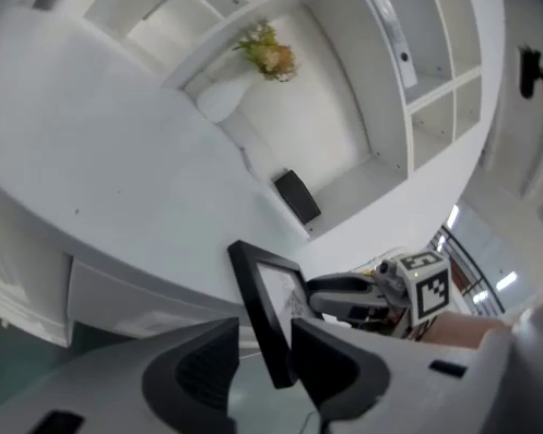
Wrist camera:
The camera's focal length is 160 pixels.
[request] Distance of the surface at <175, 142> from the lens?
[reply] about 17.9 centimetres
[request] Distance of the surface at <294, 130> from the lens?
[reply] about 61.0 centimetres
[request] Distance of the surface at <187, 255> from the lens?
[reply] about 9.5 centimetres
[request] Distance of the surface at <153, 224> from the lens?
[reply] about 8.5 centimetres
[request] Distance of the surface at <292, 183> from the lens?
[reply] about 63.9 centimetres
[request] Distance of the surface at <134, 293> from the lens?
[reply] about 7.2 centimetres
